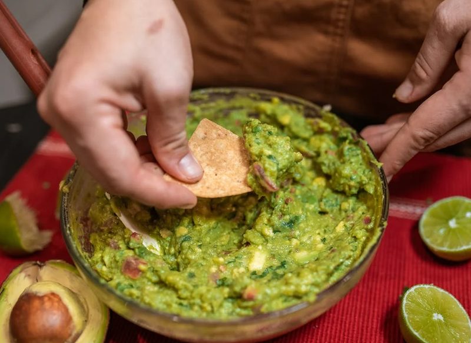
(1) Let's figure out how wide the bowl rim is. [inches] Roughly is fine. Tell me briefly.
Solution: The bowl rim measures 8 in across.
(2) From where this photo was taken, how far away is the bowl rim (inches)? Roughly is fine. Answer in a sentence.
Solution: The bowl rim appears at a camera distance of 18 in.
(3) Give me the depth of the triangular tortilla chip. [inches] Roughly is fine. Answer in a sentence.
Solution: Relative to the camera, the triangular tortilla chip sits at a depth of 21 in.
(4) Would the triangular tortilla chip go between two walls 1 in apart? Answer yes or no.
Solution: no
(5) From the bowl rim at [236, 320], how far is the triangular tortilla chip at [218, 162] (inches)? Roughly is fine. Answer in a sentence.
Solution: The distance separating the bowl rim at [236, 320] and the triangular tortilla chip at [218, 162] is roughly 5 in.
